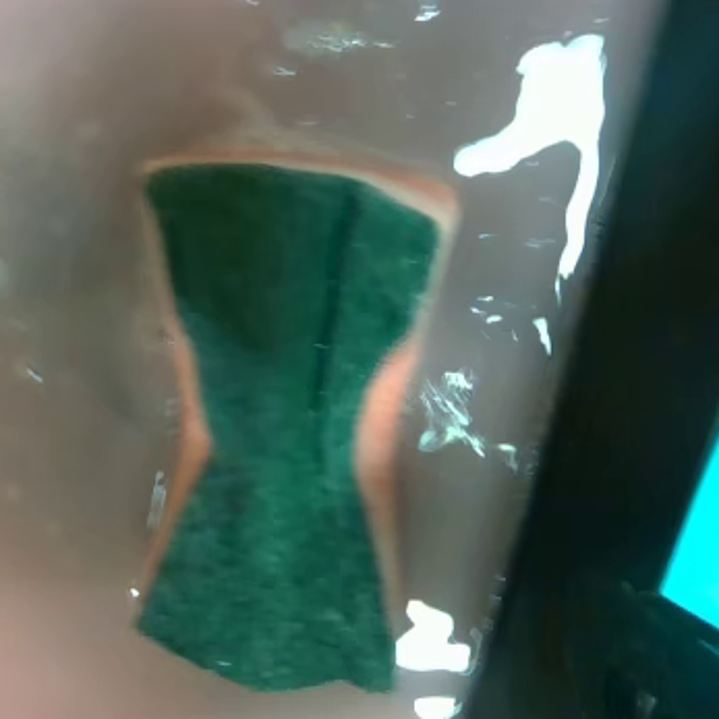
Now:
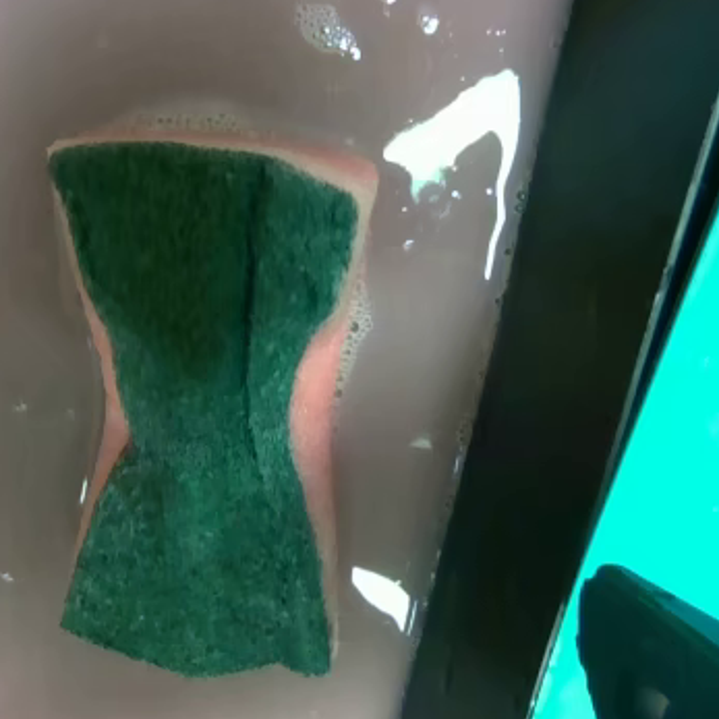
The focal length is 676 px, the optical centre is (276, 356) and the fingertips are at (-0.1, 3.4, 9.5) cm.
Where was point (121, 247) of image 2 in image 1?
[210, 266]
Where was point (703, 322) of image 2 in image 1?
out of view
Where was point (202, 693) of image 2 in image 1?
[268, 708]
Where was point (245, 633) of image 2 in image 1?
[311, 647]
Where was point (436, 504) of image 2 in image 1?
[507, 527]
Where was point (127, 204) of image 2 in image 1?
[218, 223]
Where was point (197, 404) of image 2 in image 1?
[276, 420]
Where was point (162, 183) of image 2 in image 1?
[252, 204]
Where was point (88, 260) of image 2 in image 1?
[177, 277]
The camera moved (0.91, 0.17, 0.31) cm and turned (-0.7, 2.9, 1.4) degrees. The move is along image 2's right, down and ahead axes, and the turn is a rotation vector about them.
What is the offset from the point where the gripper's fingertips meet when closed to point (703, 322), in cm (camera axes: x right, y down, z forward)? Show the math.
Same point in image 1: out of view, so can't triangulate
Depth by eye ~ 13.0 cm
Right of the camera = (x - centre x) * depth / focal length = (703 - 276) * 13.0 / 676 = 8.2 cm
Down from the camera = (y - centre y) * depth / focal length = (322 - 356) * 13.0 / 676 = -0.7 cm
Offset = (right, down, depth) - fingertips = (8.2, -0.7, 13.0) - (-0.1, 3.4, 9.5) = (8.3, -4.1, 3.5) cm
Would the fingertips close on that exact spot? no
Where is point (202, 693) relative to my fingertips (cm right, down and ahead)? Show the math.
Same point in image 1: (268, 708)
Lens distortion: small
Without the rotation = (268, 708) rotated by (0.7, -2.9, -1.4) degrees = (242, 699)
Shift in x = 242 - 202 = 40 px
Pixels from centre = 242 - 276 = -34 px
Depth = (focal length * move right - pixels from centre * move ahead) / shift = (676 * 0.91 - (-34) * 0.31) / 40 = (615.16 - (-10.54)) / 40 = 625.7 / 40 = 15.6 cm
Right of the camera = (x - centre x) * depth / focal length = (202 - 276) * 15.6 / 676 = -1.7 cm
Down from the camera = (y - centre y) * depth / focal length = (693 - 356) * 15.6 / 676 = 7.8 cm
Offset = (right, down, depth) - fingertips = (-1.7, 7.8, 15.6) - (-0.1, 3.4, 9.5) = (-1.6, 4.4, 6.1) cm
Would the fingertips close on that exact spot? no
